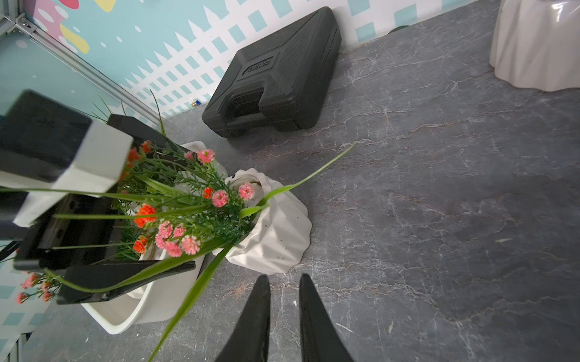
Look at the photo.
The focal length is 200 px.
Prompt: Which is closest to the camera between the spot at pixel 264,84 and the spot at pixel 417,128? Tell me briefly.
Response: The spot at pixel 417,128, I think.

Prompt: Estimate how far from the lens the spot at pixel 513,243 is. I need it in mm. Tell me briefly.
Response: About 141 millimeters from the camera.

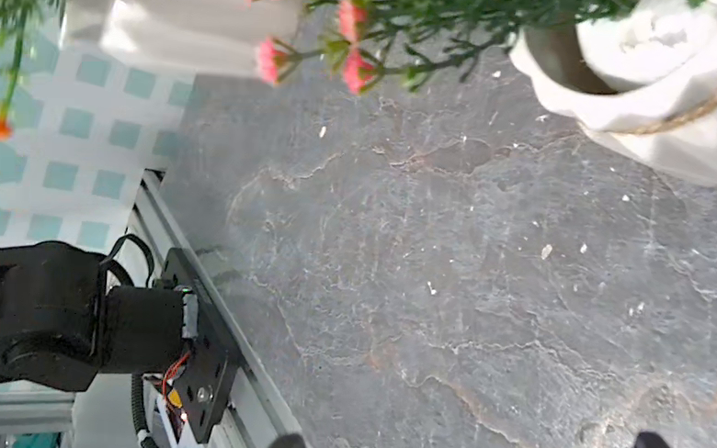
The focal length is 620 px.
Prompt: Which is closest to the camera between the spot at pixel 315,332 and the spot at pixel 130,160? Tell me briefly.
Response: The spot at pixel 315,332, I think.

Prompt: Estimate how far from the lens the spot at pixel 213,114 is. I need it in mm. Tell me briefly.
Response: About 649 millimeters from the camera.

